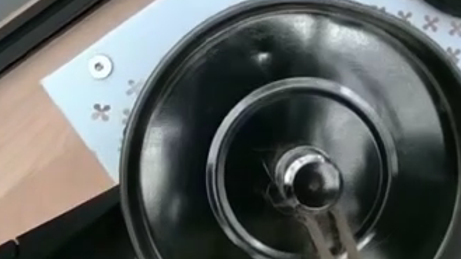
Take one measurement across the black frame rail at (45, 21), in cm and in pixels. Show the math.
Physical size: about 2.3 cm
Opposite edges: (33, 3), (55, 35)
Apparent size = sqrt((55 - 33)^2 + (35 - 3)^2) = 39 px
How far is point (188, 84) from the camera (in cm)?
9.1
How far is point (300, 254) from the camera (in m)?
0.09
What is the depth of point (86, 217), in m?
0.08
